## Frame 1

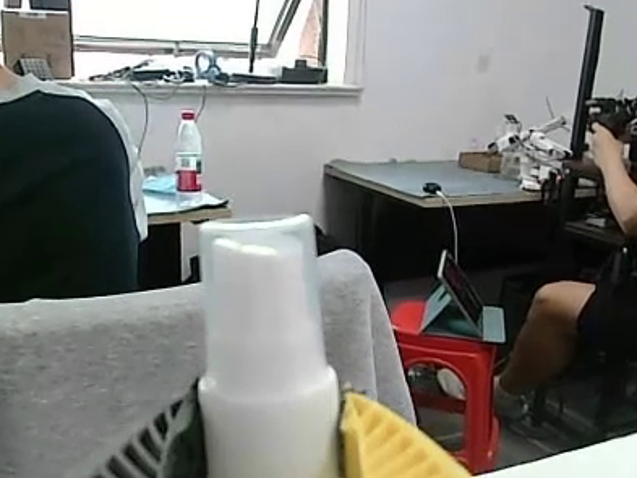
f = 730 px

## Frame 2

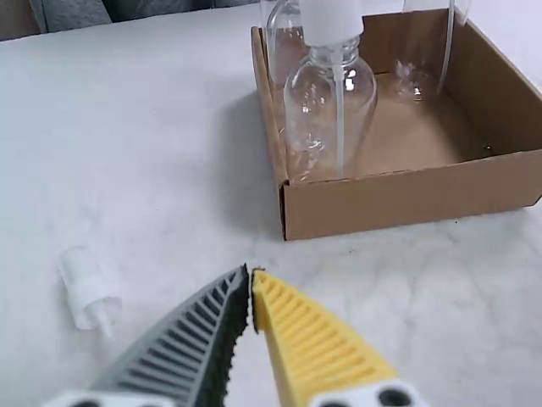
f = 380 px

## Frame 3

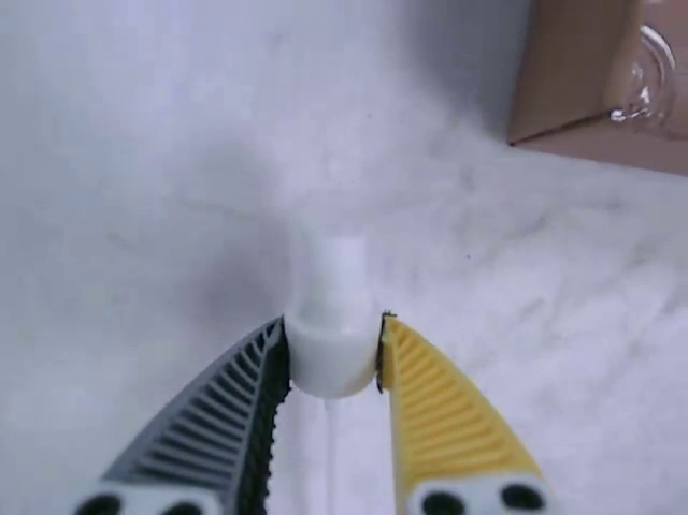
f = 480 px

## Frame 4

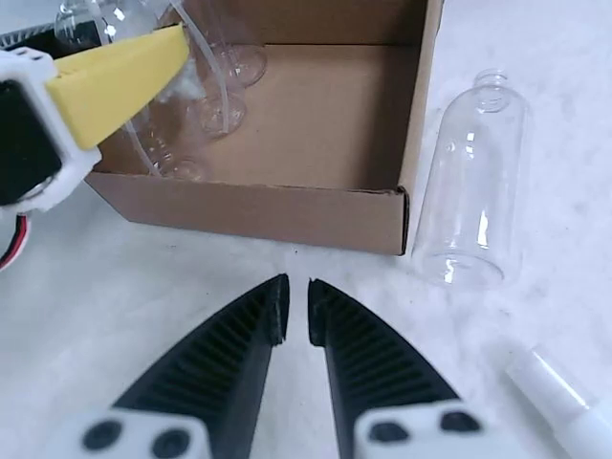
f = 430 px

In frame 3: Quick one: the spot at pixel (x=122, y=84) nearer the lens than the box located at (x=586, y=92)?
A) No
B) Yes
A) No
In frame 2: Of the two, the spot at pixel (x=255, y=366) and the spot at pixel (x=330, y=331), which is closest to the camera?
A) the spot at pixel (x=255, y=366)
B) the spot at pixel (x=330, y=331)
B) the spot at pixel (x=330, y=331)
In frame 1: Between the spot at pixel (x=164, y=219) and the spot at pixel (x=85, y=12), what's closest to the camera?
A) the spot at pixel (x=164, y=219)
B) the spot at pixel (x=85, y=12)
A) the spot at pixel (x=164, y=219)
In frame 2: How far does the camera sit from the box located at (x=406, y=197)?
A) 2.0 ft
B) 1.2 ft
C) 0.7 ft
C) 0.7 ft
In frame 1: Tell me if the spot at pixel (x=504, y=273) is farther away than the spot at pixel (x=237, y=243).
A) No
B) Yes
B) Yes
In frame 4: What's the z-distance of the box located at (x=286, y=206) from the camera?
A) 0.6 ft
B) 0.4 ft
A) 0.6 ft
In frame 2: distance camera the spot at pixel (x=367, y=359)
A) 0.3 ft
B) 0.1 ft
A) 0.3 ft
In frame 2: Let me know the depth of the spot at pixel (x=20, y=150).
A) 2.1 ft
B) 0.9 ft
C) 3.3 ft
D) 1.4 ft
B) 0.9 ft
